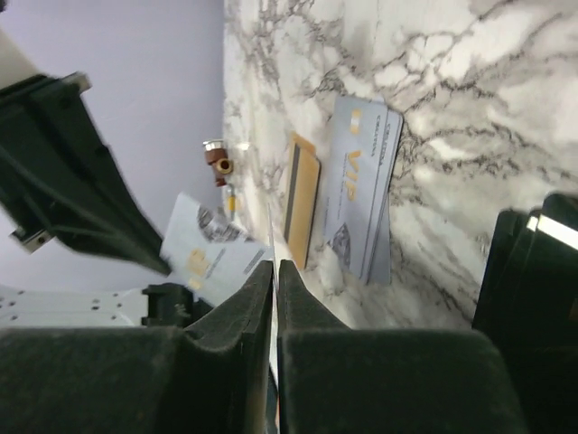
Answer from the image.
Q: What distance is point (389,110) from the camera at?
A: ~14.9 cm
Q: What distance is point (99,319) from the camera at?
A: ~46.3 cm
Q: What distance is point (133,297) from the camera at?
A: ~50.3 cm
Q: What distance is point (199,190) from the camera at?
A: ~77.4 cm
Q: What distance is point (277,37) from the camera at?
A: ~30.4 cm
Q: What distance is point (491,198) from the camera at?
A: ~10.5 cm
Q: Give me the depth of point (394,214).
A: ~15.4 cm
Q: How far from point (133,297) is point (491,198)?
A: ~50.4 cm
